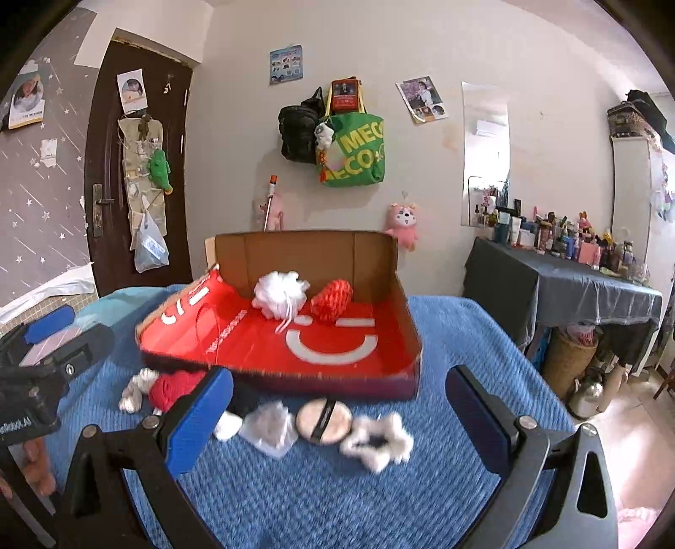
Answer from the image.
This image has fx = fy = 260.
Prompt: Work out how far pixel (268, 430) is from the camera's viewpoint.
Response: 21.3 cm.

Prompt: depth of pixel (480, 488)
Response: 14.7 cm.

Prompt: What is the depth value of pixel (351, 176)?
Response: 116.1 cm.

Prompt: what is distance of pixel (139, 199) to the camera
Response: 102.0 cm.

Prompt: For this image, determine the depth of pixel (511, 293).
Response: 84.5 cm.

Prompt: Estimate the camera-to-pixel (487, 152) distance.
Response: 110.0 cm.

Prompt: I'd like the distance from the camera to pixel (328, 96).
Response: 104.1 cm.

